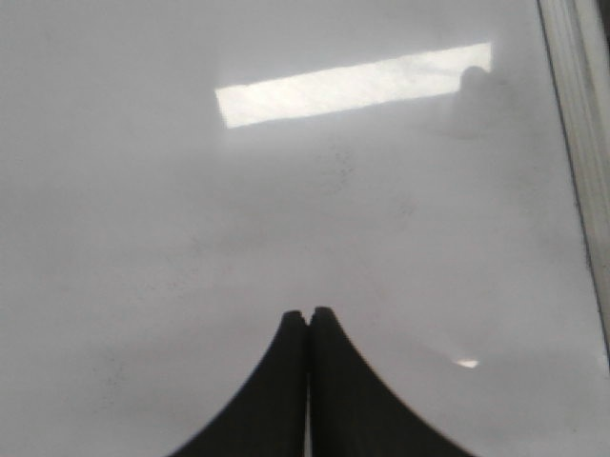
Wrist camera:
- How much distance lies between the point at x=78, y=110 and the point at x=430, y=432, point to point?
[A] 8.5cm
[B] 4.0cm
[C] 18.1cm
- C
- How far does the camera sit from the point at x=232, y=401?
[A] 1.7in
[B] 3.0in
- B
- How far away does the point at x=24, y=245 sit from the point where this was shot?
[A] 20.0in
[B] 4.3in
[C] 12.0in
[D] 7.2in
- D
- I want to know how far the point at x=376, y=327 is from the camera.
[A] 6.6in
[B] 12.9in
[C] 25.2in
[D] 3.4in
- A
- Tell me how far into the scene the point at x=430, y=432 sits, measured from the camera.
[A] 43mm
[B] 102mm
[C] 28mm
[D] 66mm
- D
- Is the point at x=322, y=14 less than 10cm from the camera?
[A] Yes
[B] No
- B
